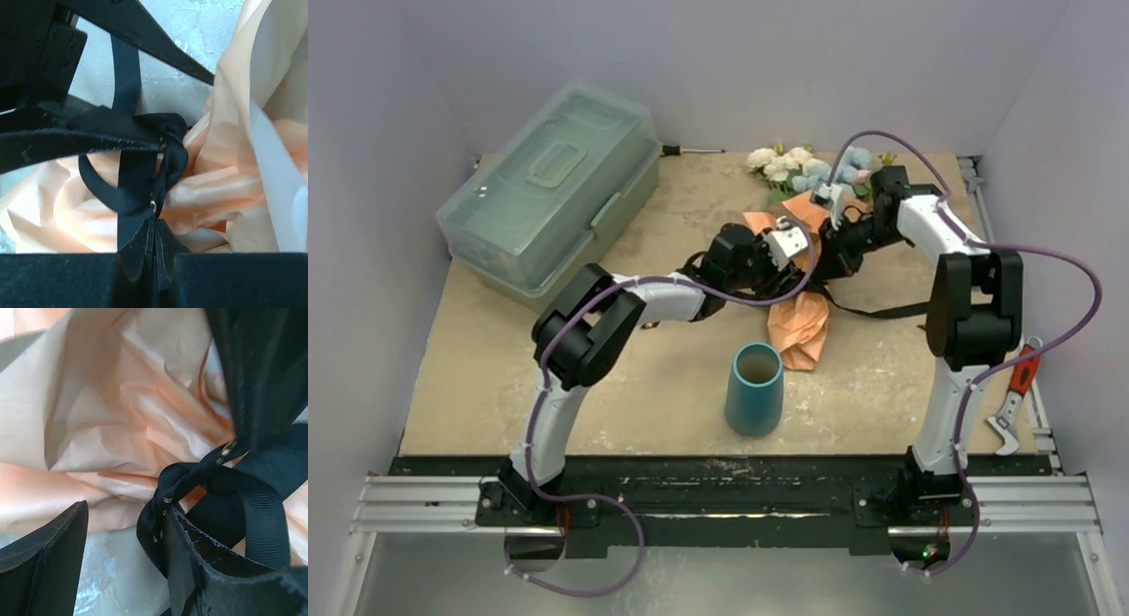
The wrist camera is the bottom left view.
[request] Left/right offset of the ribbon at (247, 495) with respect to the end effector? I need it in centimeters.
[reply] Measured sideways from the fingers, the position of the ribbon at (247, 495) is 5.4 cm right.
